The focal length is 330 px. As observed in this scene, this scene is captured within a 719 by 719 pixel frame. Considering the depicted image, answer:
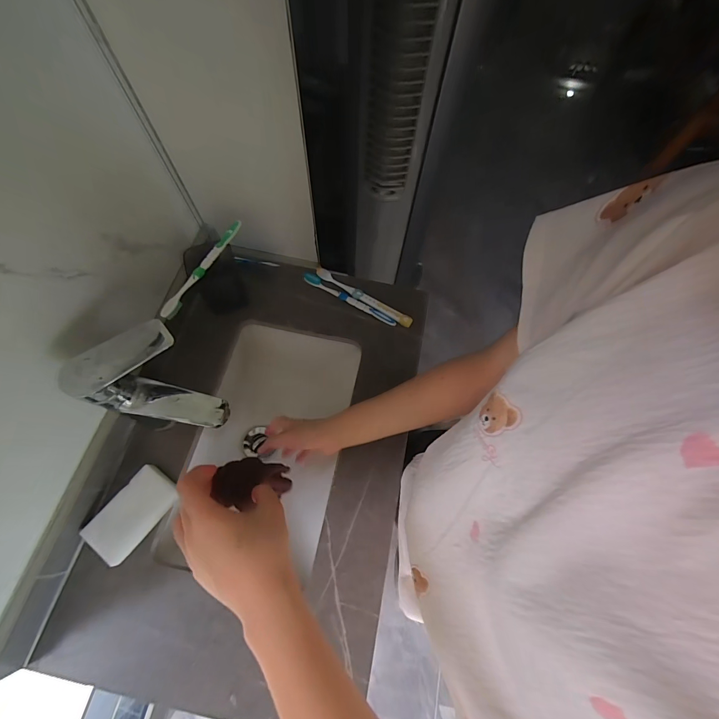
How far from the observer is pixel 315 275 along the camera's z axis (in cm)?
56.8

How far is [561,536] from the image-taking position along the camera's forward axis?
0.576 feet

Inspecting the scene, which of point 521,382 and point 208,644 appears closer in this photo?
point 521,382

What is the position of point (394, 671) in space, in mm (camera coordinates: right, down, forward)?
(104, 927, 1007)

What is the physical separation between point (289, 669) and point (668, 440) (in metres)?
0.256

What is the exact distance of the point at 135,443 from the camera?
1.551ft

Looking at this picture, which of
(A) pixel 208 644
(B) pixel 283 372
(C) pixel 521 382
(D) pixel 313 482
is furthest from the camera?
(B) pixel 283 372

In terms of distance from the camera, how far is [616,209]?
0.749 ft

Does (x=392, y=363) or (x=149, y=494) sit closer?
(x=149, y=494)

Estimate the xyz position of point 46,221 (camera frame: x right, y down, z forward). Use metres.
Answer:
(-0.406, -0.180, 0.434)

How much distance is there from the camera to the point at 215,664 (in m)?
0.390

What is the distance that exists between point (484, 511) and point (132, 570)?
0.436 metres

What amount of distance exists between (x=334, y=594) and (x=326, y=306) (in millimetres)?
407

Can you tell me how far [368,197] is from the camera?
1036 mm

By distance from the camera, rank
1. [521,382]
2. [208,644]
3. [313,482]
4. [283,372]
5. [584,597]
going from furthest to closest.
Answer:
[283,372] > [313,482] > [208,644] > [521,382] > [584,597]

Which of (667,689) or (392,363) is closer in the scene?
(667,689)

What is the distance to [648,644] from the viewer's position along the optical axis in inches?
5.49

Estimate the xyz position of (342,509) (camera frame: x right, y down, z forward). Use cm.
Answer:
(-2.2, 20.1, 45.1)

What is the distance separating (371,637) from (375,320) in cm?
42.5

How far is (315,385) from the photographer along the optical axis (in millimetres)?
632

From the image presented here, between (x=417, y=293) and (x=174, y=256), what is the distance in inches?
15.90

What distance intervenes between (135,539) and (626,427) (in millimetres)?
521

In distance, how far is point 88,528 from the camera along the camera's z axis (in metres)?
0.415
